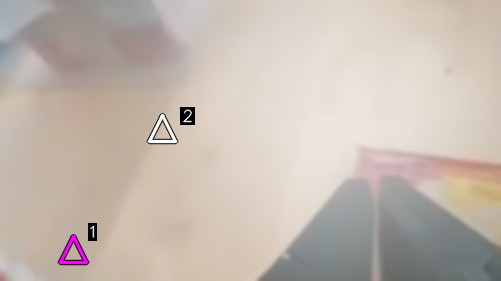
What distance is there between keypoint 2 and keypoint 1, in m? Approx. 0.089m.
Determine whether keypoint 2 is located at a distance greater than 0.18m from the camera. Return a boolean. True
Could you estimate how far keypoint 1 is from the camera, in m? Approx. 0.336m.
